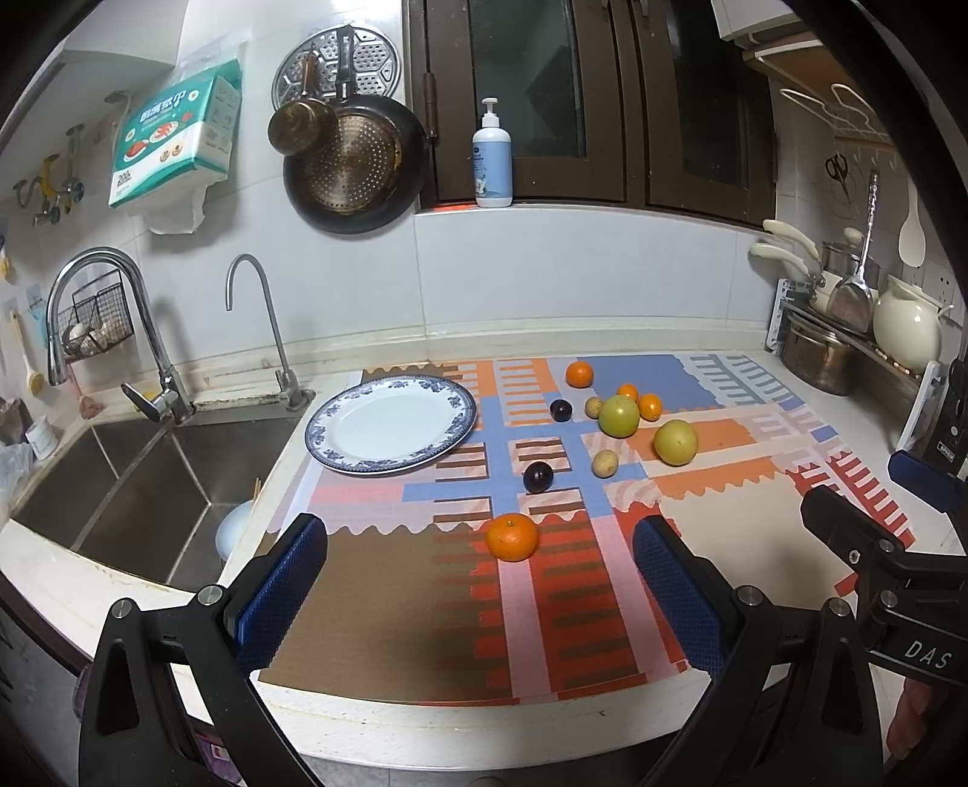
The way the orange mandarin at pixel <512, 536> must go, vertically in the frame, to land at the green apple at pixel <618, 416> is up.
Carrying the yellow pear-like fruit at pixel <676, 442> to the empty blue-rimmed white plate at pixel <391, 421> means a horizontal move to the left in the frame.
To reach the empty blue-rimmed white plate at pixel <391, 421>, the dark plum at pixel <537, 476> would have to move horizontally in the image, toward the left.
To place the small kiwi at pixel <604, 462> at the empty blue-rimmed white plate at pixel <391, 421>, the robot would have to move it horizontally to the left in the image.
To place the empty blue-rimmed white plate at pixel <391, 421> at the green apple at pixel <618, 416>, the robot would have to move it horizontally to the right in the image.
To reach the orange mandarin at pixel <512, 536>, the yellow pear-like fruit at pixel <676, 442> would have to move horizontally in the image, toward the left.
